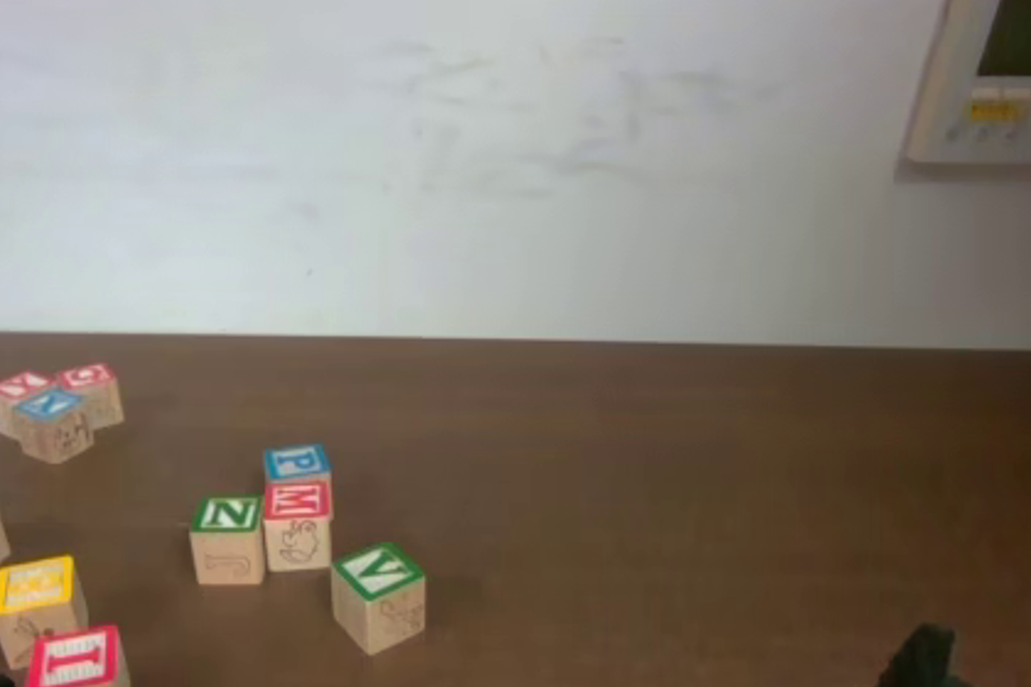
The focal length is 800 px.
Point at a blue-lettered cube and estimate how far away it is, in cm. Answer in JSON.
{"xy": [55, 433], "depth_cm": 45.6}
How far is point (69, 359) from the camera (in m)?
0.59
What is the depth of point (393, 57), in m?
0.53
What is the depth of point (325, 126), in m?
0.55
